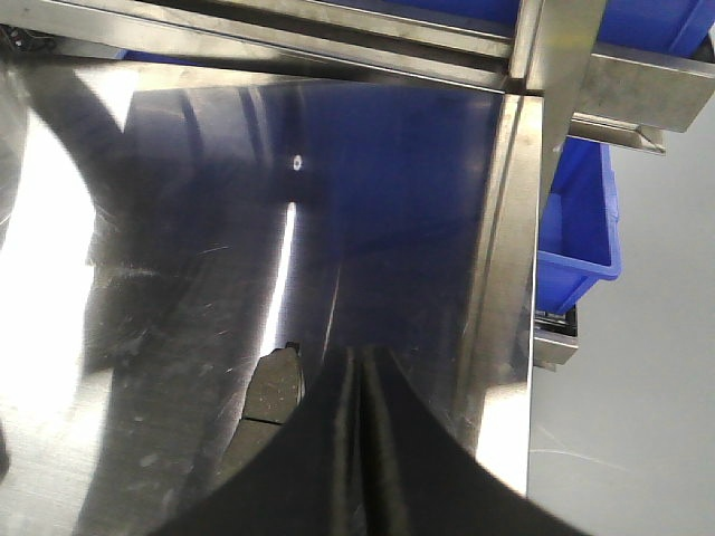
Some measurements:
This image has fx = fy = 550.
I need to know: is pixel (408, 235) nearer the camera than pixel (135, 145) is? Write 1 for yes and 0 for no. 1
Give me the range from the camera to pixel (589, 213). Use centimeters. 106.9 cm.
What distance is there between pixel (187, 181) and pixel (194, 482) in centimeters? 25.0 cm.
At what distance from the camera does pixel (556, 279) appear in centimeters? 94.9 cm.
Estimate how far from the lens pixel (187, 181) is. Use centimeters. 46.8 cm.
